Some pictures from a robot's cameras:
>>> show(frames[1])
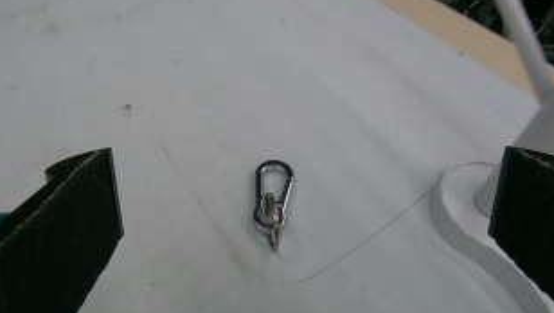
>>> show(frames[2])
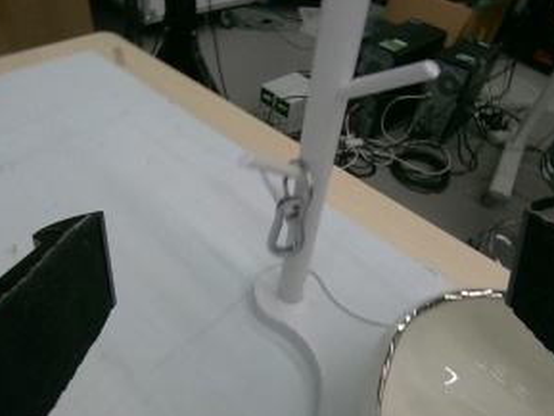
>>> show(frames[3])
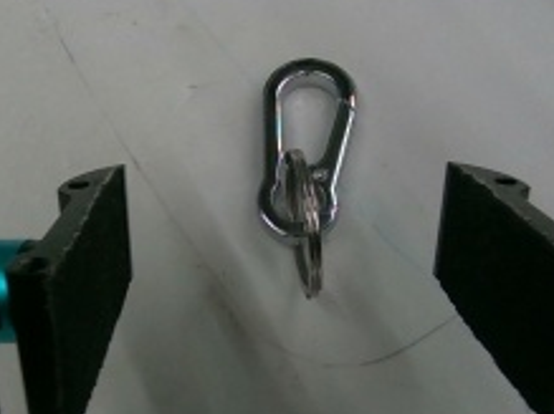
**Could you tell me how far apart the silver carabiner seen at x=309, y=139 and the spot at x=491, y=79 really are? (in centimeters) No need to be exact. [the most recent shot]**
about 5 cm

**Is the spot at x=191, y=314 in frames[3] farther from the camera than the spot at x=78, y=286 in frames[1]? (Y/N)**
Y

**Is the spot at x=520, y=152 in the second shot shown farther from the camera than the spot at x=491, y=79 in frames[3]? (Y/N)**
Y

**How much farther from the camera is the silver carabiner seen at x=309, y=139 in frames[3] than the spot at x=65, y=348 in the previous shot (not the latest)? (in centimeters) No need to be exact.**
7 cm

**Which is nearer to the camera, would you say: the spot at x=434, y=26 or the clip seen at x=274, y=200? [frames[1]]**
the clip seen at x=274, y=200

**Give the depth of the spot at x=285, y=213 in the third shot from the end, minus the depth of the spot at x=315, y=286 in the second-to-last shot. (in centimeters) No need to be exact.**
-12 cm

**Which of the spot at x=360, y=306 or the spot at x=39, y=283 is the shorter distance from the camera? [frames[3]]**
the spot at x=39, y=283

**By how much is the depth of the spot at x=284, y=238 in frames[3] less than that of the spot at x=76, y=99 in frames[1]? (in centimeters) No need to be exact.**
14 cm

